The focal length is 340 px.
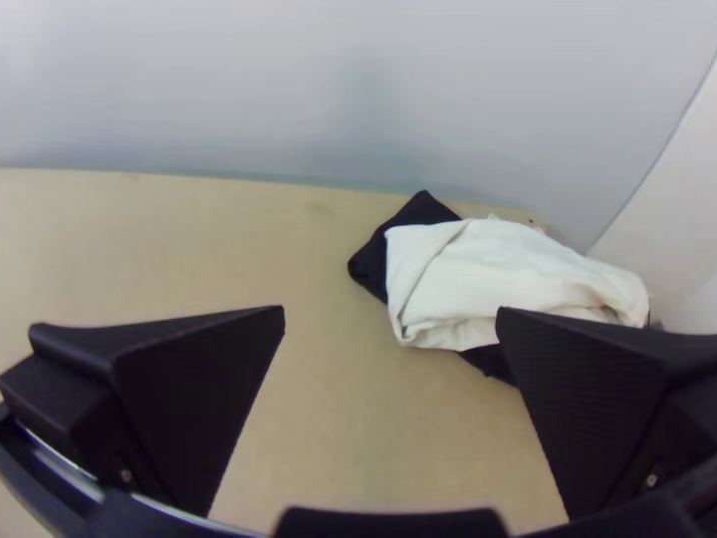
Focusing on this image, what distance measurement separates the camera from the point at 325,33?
0.321 metres

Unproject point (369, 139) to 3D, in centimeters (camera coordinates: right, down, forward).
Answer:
(1.4, -17.5, 44.2)

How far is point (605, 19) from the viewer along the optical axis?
25.6 cm

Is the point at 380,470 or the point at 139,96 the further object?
the point at 139,96

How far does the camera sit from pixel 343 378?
0.305 metres

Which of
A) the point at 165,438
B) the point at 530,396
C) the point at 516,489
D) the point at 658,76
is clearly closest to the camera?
the point at 165,438

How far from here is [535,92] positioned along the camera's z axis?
0.367 meters

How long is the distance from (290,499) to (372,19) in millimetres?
481

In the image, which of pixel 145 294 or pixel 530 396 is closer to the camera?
pixel 530 396

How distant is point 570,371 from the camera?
0.064m

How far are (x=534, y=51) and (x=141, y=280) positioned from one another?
1.781 ft

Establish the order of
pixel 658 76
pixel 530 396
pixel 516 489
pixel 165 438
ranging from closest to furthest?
pixel 165 438, pixel 530 396, pixel 516 489, pixel 658 76

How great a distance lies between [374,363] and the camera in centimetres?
31.6

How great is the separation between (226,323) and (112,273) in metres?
0.369

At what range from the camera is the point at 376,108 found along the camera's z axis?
1.319 ft

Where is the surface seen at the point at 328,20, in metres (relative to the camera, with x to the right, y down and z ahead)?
(-0.041, -0.274, 0.307)

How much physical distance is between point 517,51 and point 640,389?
1.395 ft

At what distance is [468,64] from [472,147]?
0.132 metres

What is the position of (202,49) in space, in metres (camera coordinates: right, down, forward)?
(-0.202, -0.261, 0.327)

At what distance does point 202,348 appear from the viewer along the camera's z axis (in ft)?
0.221

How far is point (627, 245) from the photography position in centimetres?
64.2

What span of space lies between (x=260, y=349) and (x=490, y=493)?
280 mm

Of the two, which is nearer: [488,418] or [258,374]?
[258,374]
